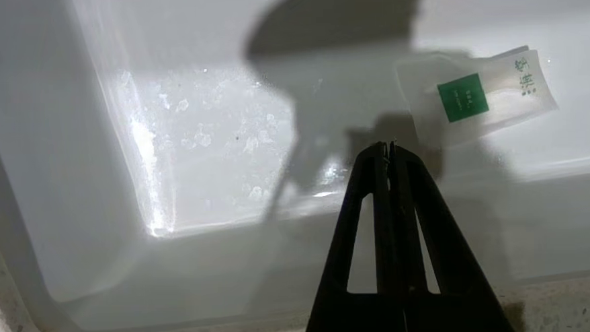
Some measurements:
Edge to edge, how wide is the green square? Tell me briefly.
Around 1.1 in, I'd say.
